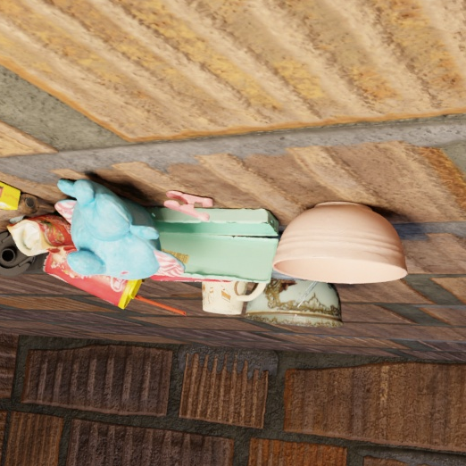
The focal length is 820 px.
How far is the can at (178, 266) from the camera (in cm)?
112.6
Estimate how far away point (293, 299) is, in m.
1.27
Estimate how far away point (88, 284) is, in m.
1.07
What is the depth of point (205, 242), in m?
1.00
